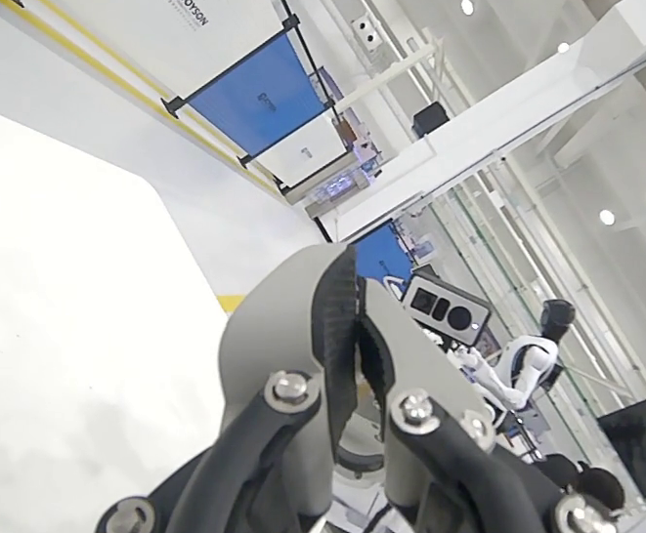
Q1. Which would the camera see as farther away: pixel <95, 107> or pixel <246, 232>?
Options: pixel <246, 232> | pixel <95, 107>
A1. pixel <246, 232>

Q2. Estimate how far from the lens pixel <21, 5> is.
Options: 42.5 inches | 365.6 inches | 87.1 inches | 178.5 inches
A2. 87.1 inches

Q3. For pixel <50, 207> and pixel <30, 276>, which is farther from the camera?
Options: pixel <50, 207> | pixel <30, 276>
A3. pixel <50, 207>

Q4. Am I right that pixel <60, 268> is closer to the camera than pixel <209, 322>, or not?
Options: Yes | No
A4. Yes

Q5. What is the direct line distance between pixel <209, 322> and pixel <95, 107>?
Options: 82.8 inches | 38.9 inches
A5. 82.8 inches

